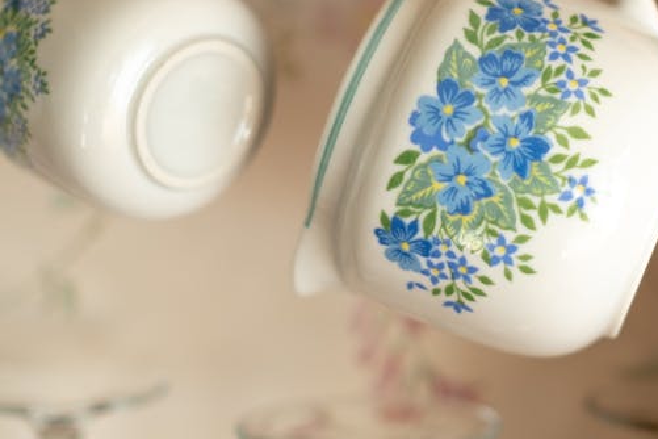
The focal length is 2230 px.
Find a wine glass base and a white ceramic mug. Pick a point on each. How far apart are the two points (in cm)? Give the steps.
Wine glass base: pixel (369, 431), depth ~ 65.0 cm
White ceramic mug: pixel (507, 145), depth ~ 54.0 cm
Offset in the image plane ~ 9.3 cm
Depth offset = 65.0 - 54.0 = 11.0 cm
Total distance = sqrt(offset in the image plane**2 + depth offset**2) = sqrt(9.3**2 + 11.0**2) = 14.4 cm
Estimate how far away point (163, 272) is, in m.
0.70
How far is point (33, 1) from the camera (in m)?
0.58
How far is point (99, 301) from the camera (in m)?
0.70
